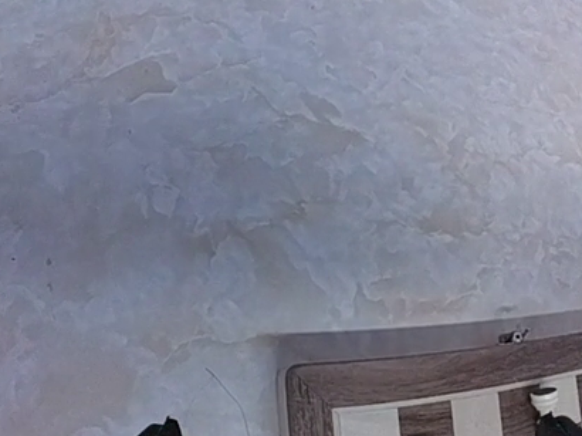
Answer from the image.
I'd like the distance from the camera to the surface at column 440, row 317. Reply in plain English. The surface at column 440, row 317 lies at roughly 28.0 cm from the camera.
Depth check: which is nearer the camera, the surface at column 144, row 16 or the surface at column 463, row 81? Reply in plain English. In the comparison between the surface at column 144, row 16 and the surface at column 463, row 81, the closer to the camera is the surface at column 144, row 16.
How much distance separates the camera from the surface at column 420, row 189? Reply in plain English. The photo places the surface at column 420, row 189 at a depth of 30.7 cm.
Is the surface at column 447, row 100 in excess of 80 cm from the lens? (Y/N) N
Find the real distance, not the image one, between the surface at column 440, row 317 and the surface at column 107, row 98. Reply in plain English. The surface at column 440, row 317 and the surface at column 107, row 98 are 23.4 cm apart.
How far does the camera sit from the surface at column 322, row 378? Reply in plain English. The range from the camera to the surface at column 322, row 378 is 22.9 cm.
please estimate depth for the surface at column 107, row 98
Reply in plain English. In camera coordinates, the surface at column 107, row 98 has a depth of 27.8 cm.
